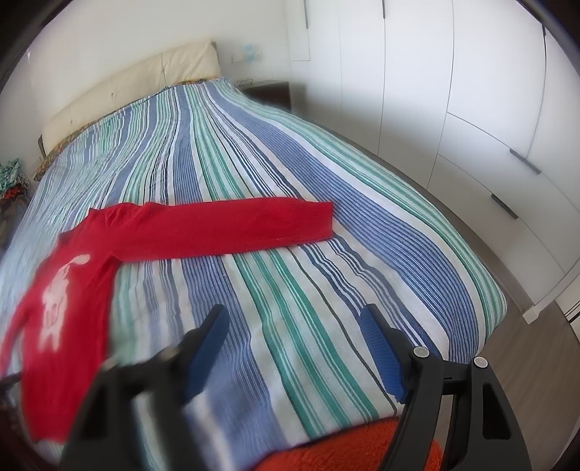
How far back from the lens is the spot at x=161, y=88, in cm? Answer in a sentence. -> Measured from the camera, the spot at x=161, y=88 is 108.4 centimeters away.
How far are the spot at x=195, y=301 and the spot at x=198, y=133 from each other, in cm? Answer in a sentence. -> Going straight from the spot at x=195, y=301 to the spot at x=198, y=133 covers 59.3 centimeters.
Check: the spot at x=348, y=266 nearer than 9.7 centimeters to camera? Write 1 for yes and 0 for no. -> 0
